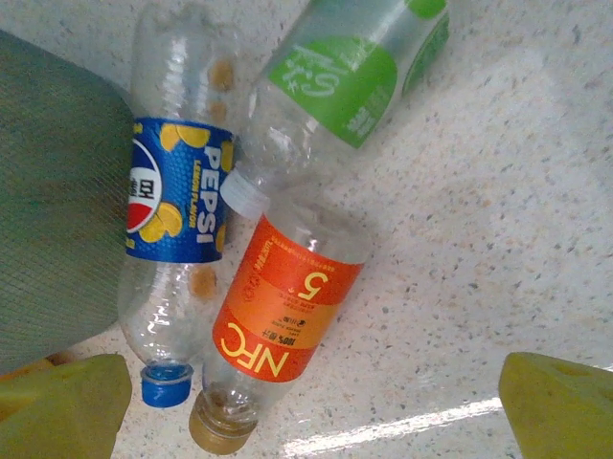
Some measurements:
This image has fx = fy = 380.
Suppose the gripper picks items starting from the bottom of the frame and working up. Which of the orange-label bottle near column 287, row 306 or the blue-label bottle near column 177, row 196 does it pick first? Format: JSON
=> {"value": "the orange-label bottle"}
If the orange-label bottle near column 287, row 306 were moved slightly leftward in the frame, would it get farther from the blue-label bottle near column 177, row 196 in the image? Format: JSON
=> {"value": "no"}
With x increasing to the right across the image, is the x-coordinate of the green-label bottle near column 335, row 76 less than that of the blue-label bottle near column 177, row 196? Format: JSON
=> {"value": "no"}
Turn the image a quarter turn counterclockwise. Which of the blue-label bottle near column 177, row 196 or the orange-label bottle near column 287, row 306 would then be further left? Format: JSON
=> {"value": "the blue-label bottle"}
